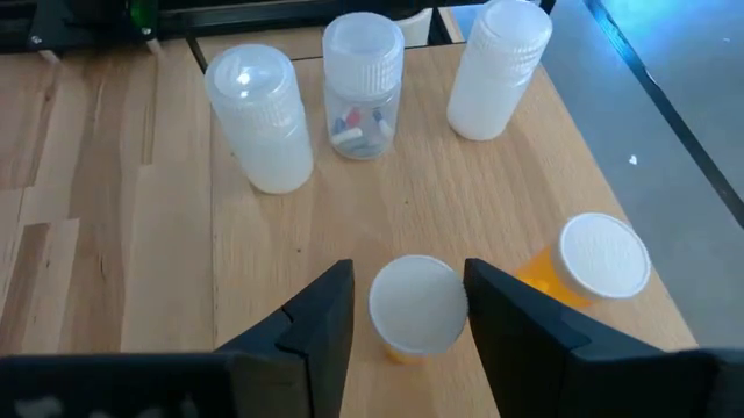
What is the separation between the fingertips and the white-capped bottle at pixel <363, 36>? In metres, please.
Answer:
0.093
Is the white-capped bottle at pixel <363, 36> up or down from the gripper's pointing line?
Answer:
up
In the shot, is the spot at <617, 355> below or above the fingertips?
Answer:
below
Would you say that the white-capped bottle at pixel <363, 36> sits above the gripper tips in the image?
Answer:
yes
